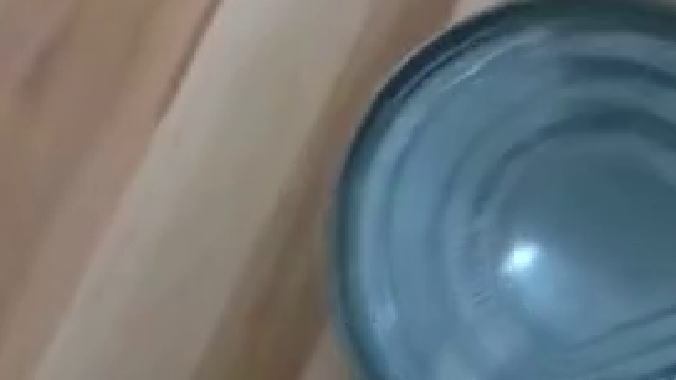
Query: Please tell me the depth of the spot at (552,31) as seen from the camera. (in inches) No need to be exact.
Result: Approximately 5 inches
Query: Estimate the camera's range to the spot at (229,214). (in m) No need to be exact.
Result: Approximately 0.16 meters
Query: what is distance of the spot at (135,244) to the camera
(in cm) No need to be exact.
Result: Approximately 16 centimeters
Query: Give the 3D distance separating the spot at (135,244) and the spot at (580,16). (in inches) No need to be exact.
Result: Approximately 4 inches
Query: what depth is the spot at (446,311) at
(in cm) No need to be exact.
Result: Approximately 12 centimeters
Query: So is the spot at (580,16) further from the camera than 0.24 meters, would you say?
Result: No
